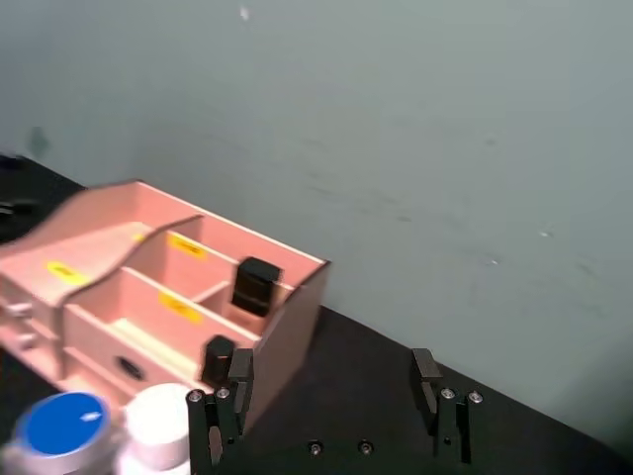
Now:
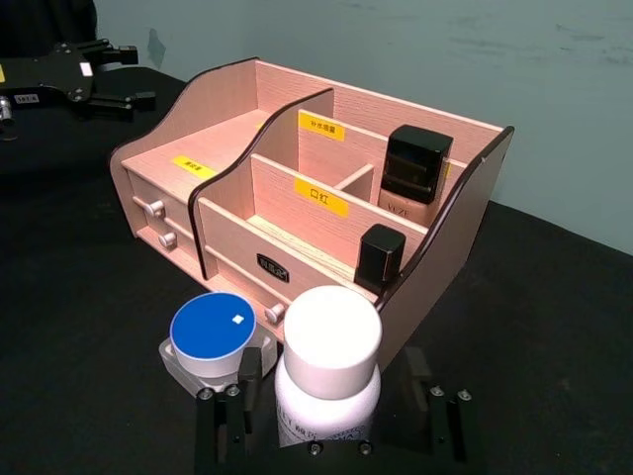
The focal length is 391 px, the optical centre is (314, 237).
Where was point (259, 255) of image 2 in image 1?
[118, 357]
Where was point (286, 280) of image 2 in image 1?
[140, 379]
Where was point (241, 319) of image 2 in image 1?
[93, 417]
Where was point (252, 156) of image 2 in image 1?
[123, 269]
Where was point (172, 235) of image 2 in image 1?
[31, 335]
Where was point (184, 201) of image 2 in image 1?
[51, 305]
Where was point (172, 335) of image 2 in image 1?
[20, 436]
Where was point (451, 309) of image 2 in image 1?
[285, 403]
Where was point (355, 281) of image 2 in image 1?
[201, 379]
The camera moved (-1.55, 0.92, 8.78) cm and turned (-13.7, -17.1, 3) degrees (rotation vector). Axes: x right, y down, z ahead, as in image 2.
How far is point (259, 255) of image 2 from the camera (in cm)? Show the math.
Same point in image 1: (118, 357)
Lens distortion: small
Corrected for the turn = (118, 357) rotated by (13.7, 17.1, -3) degrees = (257, 259)
Shift in y = 259 - 255 = 4 px, too small to triangulate
Depth: about 27.0 cm
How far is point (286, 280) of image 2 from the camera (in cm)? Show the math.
Same point in image 1: (140, 379)
Lens distortion: small
Corrected for the turn = (140, 379) rotated by (13.7, 17.1, -3) degrees = (277, 278)
Shift in x = 277 - 286 = -9 px, too small to triangulate
Depth: about 26.4 cm
